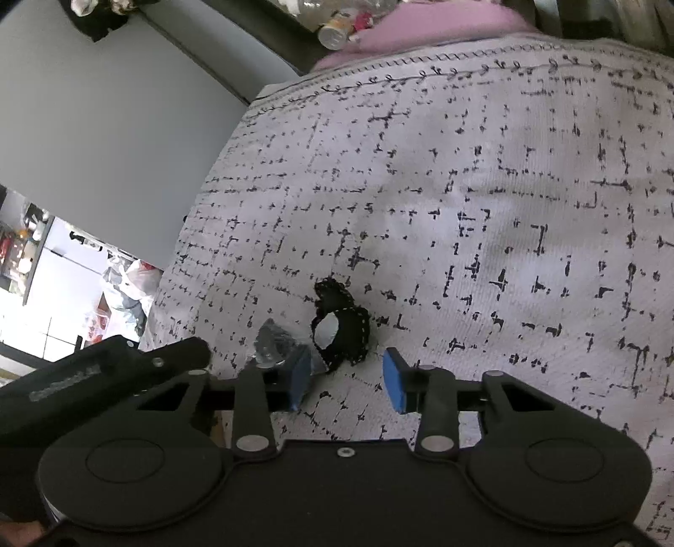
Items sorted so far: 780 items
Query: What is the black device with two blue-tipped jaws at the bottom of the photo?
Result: It is a gripper.
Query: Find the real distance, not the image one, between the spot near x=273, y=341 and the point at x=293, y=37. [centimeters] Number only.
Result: 57.6
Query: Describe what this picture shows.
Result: A black gripper with blue-tipped jaws reaches toward a small black item with a pale patch and a piece of clear plastic, lying on a whitish fabric surface covered in dark broken markings, with clutter in the background.
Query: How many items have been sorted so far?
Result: So far, 780 items have been sorted.
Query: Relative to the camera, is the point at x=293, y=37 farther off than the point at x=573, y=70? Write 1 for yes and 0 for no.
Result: 1
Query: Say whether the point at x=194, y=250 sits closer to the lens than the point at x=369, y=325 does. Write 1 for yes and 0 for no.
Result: 0
